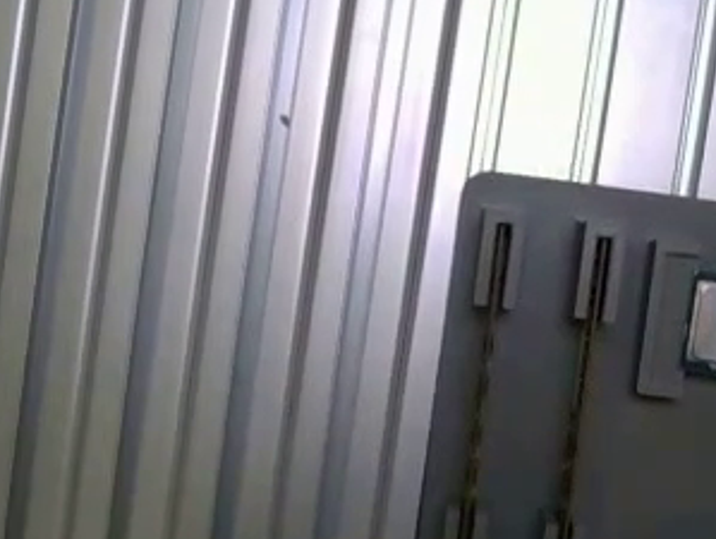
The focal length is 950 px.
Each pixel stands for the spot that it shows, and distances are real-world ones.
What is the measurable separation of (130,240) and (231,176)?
46 mm

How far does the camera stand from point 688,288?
335mm

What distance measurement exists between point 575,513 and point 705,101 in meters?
0.164

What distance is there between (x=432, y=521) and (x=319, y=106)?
0.163 m

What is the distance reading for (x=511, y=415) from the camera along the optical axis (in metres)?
0.352

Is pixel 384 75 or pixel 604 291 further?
pixel 384 75

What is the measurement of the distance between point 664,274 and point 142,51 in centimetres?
21.4

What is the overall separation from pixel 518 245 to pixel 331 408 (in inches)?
3.86

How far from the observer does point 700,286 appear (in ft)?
1.090

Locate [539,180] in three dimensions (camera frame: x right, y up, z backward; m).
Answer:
(0.068, 0.033, -0.350)

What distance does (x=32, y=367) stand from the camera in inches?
15.05

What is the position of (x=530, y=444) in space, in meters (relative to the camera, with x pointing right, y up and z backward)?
(0.065, -0.066, -0.352)

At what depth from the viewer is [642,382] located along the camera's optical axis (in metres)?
0.338

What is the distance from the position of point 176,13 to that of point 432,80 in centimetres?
10.1

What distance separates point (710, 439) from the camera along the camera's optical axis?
34.5 centimetres

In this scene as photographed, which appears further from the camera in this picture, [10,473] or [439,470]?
[10,473]

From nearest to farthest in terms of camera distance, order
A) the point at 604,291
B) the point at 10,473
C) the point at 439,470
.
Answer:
the point at 604,291 → the point at 439,470 → the point at 10,473

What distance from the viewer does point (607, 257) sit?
33.1 centimetres

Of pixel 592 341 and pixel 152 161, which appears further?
pixel 152 161

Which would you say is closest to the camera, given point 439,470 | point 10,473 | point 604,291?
point 604,291

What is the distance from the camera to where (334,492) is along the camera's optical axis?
0.367 metres

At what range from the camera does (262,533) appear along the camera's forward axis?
370 mm

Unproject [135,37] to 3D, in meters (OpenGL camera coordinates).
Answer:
(-0.084, 0.089, -0.374)
